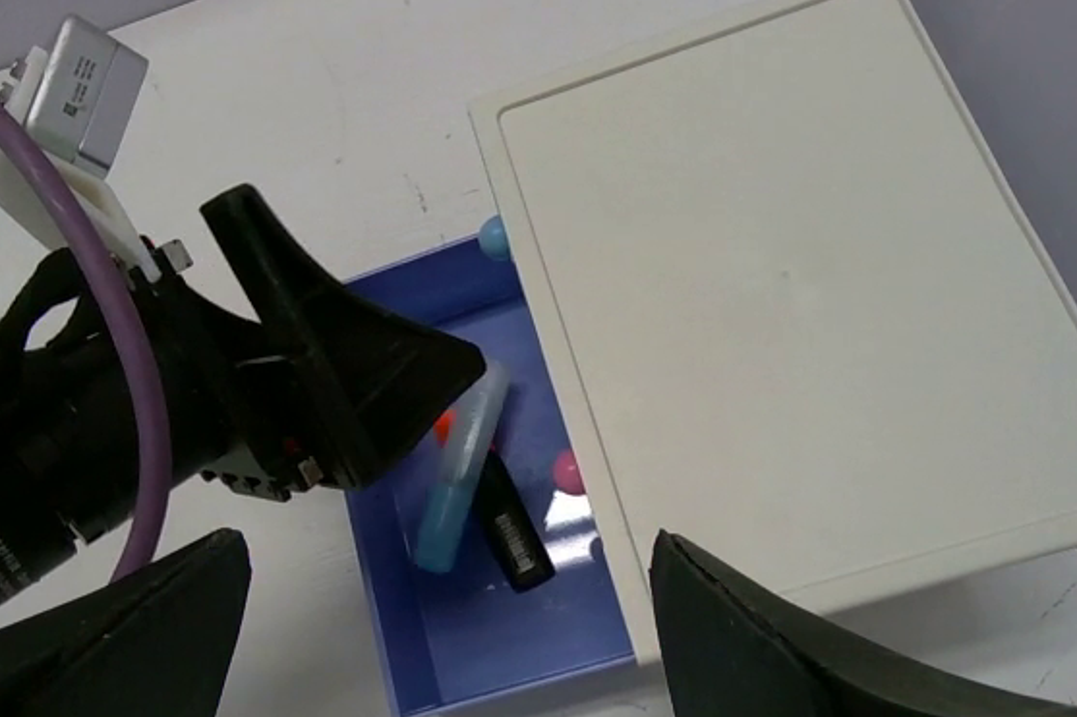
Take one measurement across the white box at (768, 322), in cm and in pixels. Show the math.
Physical size ≈ 16.9 cm
Opposite edges: (554, 388), (1036, 240)
Size in pixels = √((1036 - 554)² + (388 - 240)²) = 504 px
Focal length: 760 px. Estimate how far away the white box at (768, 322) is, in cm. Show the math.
Depth = focal length · physical size / size in pixels = 760 · 16.9 / 504 = 25.5 cm
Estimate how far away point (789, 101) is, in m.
0.28
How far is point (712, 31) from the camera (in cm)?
29.3
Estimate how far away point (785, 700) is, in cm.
8.7
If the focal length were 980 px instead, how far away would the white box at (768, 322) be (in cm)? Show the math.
Depth = focal length · physical size / size in pixels = 980 · 16.9 / 504 = 32.9 cm
